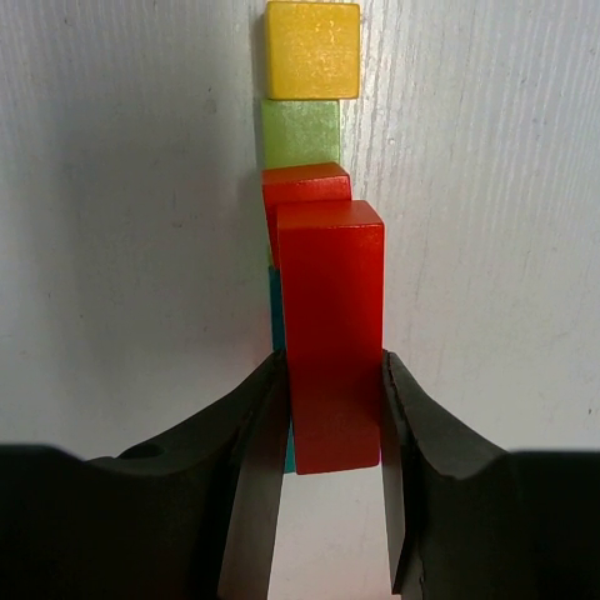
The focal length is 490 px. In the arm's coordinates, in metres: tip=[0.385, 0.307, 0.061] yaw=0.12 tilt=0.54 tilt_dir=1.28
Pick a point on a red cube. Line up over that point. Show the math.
Red cube: pixel (330, 240)
Spot straight below the gripper: (337, 361)
Gap right in the picture ~ -0.004 m
Gap up in the picture ~ 0.043 m
Picture right, in the arm's axes = (cos(yaw), sin(yaw)) = (cos(0.12), sin(0.12)) = (0.993, 0.120)
Picture up, in the arm's axes = (-sin(yaw), cos(yaw)) = (-0.120, 0.993)
Move = gap right * picture right + gap up * picture up = -0.004 * (0.993, 0.120) + 0.043 * (-0.120, 0.993) = (-0.009, 0.042) m
Target = tip + move = (0.385, 0.307) + (-0.009, 0.042) = (0.376, 0.349) m
Distance to move = sqrt((-0.009)**2 + 0.042**2) = 0.043 m
Lined up already (within 0.02 m)? 0.043 >= 0.02, so no
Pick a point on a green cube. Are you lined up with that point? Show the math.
Green cube: pixel (300, 130)
Spot straight below the gripper: (337, 361)
Gap right in the picture ~ -0.004 m
Gap up in the picture ~ 0.065 m
Picture right, in the arm's axes = (cos(yaw), sin(yaw)) = (cos(0.12), sin(0.12)) = (0.993, 0.120)
Picture up, in the arm's axes = (-sin(yaw), cos(yaw)) = (-0.120, 0.993)
Move = gap right * picture right + gap up * picture up = -0.004 * (0.993, 0.120) + 0.065 * (-0.120, 0.993) = (-0.012, 0.064) m
Target = tip + move = (0.385, 0.307) + (-0.012, 0.064) = (0.373, 0.371) m
Distance to move = sqrt((-0.012)**2 + 0.064**2) = 0.065 m
Lined up (within 0.02 m)? 0.065 >= 0.02, so no
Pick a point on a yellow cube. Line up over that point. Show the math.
Yellow cube: pixel (311, 36)
Spot straight below the gripper: (337, 361)
Gap right in the picture ~ -0.002 m
Gap up in the picture ~ 0.090 m
Picture right, in the arm's axes = (cos(yaw), sin(yaw)) = (cos(0.12), sin(0.12)) = (0.993, 0.120)
Picture up, in the arm's axes = (-sin(yaw), cos(yaw)) = (-0.120, 0.993)
Move = gap right * picture right + gap up * picture up = -0.002 * (0.993, 0.120) + 0.090 * (-0.120, 0.993) = (-0.013, 0.089) m
Target = tip + move = (0.385, 0.307) + (-0.013, 0.089) = (0.372, 0.396) m
Distance to move = sqrt((-0.013)**2 + 0.089**2) = 0.090 m
Lined up already (within 0.02 m)? 0.090 >= 0.02, so no
